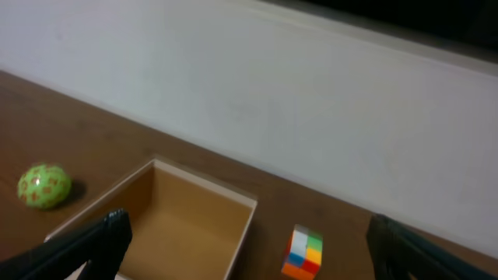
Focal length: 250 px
A gripper heading camera-right to come level with the green ball halts here. Which error is this, overshot or stopped short? Answer: overshot
If a robot mixed up left and right and fetched what it thought was the left one of the green ball and the colour cube at 303,253 in this image, which would it bring, the green ball or the colour cube at 303,253? Answer: the colour cube
